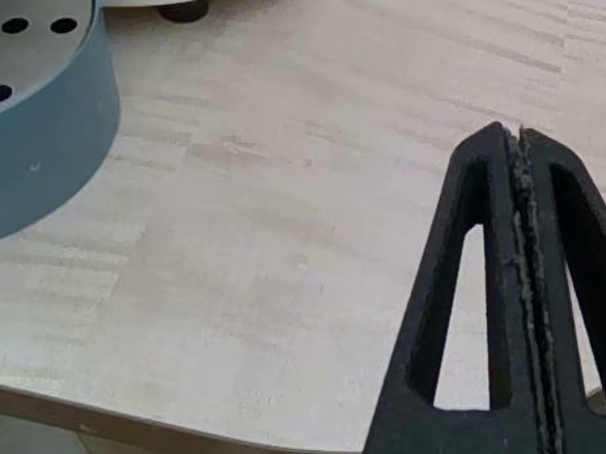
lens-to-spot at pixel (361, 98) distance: 337 millimetres
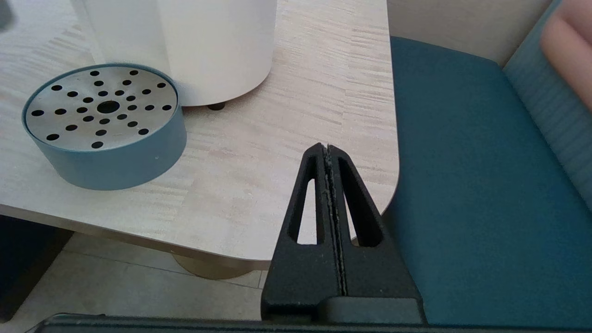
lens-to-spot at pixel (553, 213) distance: 714 millimetres
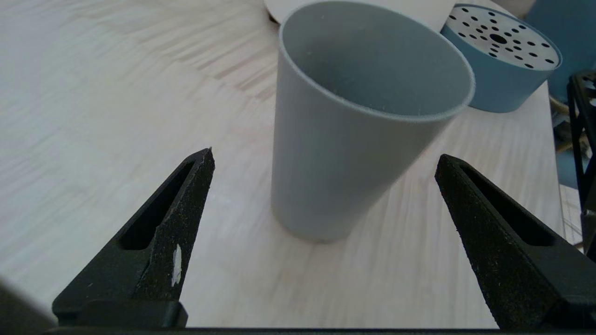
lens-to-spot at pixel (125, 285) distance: 68 millimetres
